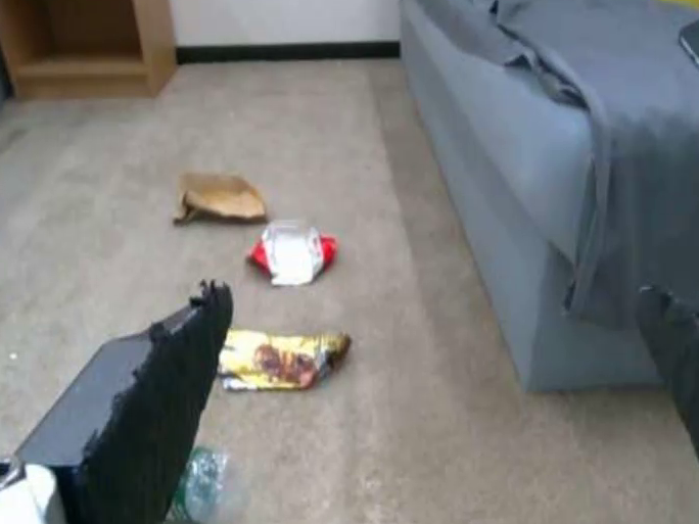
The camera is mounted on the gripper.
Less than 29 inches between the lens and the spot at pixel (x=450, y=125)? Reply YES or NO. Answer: NO
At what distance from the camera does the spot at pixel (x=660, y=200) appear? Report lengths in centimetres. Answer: 47.2 centimetres
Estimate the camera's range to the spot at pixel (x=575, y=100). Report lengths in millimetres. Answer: 516 millimetres
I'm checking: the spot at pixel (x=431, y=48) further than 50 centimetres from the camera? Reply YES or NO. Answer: YES
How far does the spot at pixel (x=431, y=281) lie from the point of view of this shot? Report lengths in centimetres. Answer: 86.3 centimetres
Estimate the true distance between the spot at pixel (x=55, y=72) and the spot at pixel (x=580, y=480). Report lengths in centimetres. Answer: 168.0 centimetres
